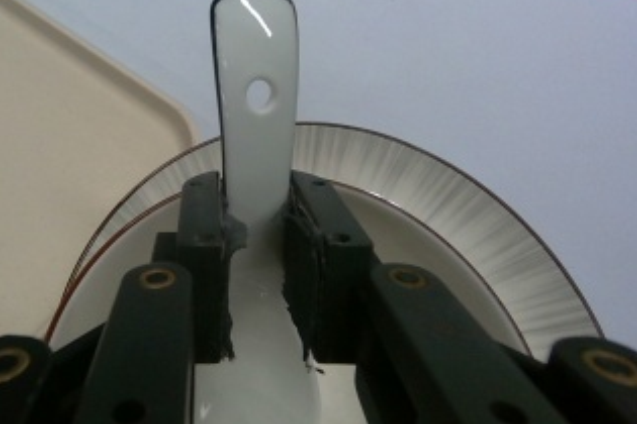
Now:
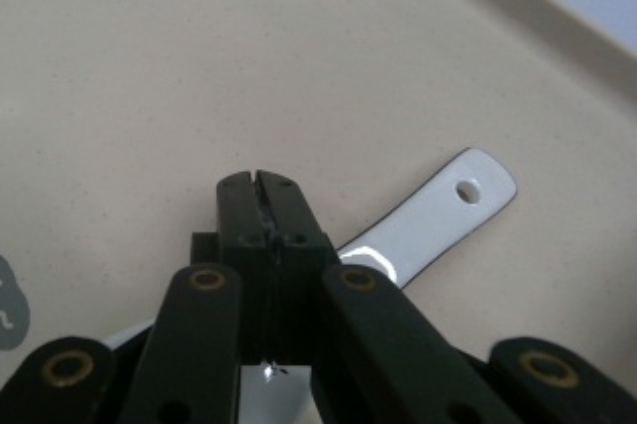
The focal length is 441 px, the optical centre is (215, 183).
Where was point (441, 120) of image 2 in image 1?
[48, 141]
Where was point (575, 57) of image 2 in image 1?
[130, 90]
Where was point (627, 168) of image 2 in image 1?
[152, 151]
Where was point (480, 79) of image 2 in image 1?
[76, 112]
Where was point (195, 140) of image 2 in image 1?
out of view
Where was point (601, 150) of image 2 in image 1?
[139, 143]
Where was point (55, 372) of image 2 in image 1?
on the gripper
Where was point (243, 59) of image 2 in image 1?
out of view
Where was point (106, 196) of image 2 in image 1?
out of view
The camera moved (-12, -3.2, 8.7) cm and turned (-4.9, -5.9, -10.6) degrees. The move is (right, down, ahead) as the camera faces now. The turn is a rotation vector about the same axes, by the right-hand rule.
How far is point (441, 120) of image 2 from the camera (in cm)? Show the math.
Same point in image 1: (48, 141)
Lens distortion: small
With the camera's turn undone = (48, 141) rotated by (4.9, 5.9, 10.6) degrees = (110, 79)
Parallax in x = 110 − 441 = -331 px
Pixels from centre = 110 − 215 = -105 px
Depth = (focal length × move right − pixels from centre × move ahead) / parallax = (441 × (-12) − (-105) × 8.7) / (-331) = (-5292 − (-913.5)) / (-331) = -4378.5 / (-331) = 13.2 cm
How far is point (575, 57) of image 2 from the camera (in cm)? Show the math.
Same point in image 1: (130, 90)
Lens distortion: small
With the camera's turn undone = (130, 90) rotated by (4.9, 5.9, 10.6) degrees = (197, 41)
Parallax in x = 197 − 575 = -378 px
Pixels from centre = 197 − 215 = -18 px
Depth = (focal length × move right − pixels from centre × move ahead) / parallax = (441 × (-12) − (-18) × 8.7) / (-378) = (-5292 − (-156.6)) / (-378) = -5135.4 / (-378) = 13.6 cm
